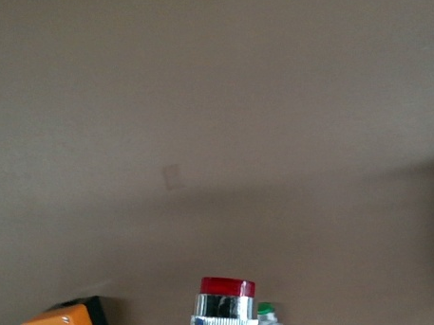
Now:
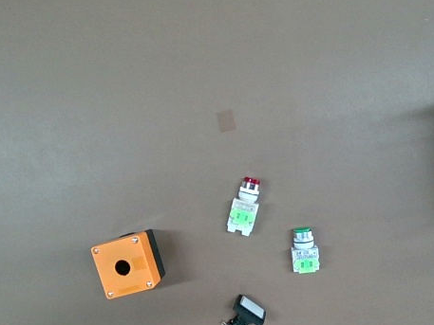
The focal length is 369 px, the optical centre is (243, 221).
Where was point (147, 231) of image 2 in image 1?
[90, 301]
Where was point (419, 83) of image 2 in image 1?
[413, 133]
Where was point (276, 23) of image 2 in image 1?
[231, 58]
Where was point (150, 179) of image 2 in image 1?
[92, 241]
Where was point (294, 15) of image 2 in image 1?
[253, 48]
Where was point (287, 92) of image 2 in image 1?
[245, 143]
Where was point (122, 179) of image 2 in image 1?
[62, 240]
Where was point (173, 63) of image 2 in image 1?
[111, 110]
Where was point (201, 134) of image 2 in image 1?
[146, 192]
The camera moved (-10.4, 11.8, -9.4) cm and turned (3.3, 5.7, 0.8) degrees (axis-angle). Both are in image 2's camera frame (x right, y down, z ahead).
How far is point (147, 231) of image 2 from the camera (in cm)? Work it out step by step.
Match in image 1: (90, 301)
Lens distortion: small
Corrected for the turn = (90, 301) rotated by (-3.3, -5.7, -0.8) degrees = (44, 331)
Disparity in x = 44 - 147 = -103 px
Pixels from centre = 44 - 243 = -199 px
Depth = (focal length * move right - pixels from centre * move ahead) / disparity = (369 * (-10.4) - (-199) * (-9.4)) / (-103) = (-3837.6 - 1870.6) / (-103) = -5708.2 / (-103) = 55.4 cm
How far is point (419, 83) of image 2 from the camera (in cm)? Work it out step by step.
Match in image 1: (413, 133)
Lens distortion: small
Corrected for the turn = (413, 133) rotated by (-3.3, -5.7, -0.8) degrees = (368, 156)
Disparity in y = 156 - 83 = 73 px
Pixels from centre = 156 - 221 = -65 px
Depth = (focal length * move down - pixels from centre * move ahead) / disparity = (369 * 11.8 - (-65) * (-9.4)) / 73 = (4354.2 - 611) / 73 = 3743.2 / 73 = 51.3 cm
